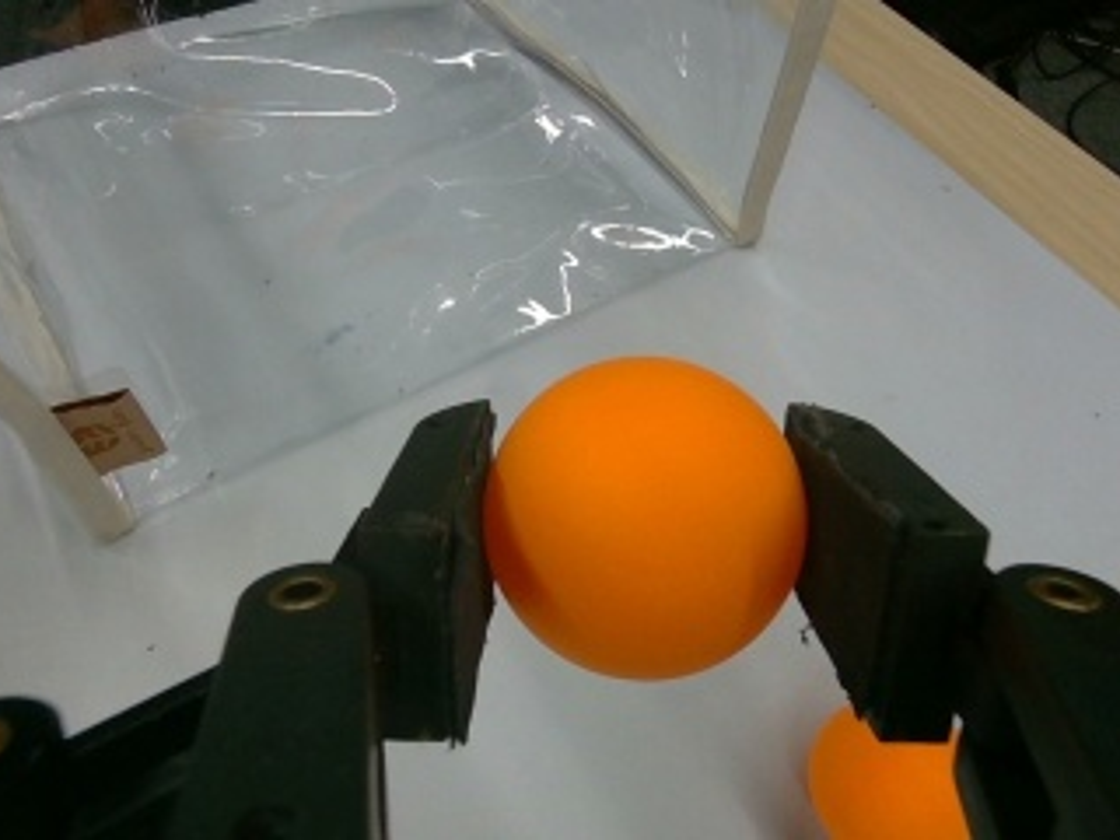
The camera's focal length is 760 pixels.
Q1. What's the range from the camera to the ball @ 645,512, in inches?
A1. 2.7 in, roughly.

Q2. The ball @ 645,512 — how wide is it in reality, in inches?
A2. I'd say 1.3 in.

